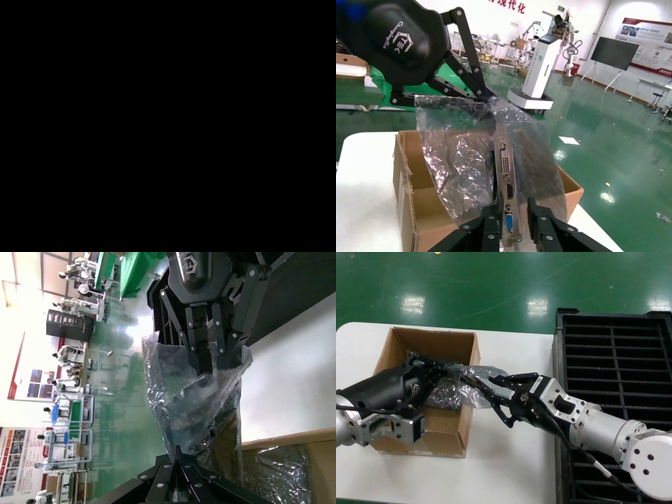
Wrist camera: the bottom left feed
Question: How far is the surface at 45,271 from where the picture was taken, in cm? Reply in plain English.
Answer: The estimated depth of the surface at 45,271 from the camera is 611.5 centimeters.

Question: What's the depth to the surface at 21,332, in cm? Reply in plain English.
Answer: The camera is separated from the surface at 21,332 by 684.6 centimeters.

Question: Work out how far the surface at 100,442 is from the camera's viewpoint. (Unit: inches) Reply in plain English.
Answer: The range from the camera to the surface at 100,442 is 203.8 inches.

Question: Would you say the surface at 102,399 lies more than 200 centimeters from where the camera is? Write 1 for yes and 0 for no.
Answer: 1

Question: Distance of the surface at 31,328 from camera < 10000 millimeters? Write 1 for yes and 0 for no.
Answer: 1

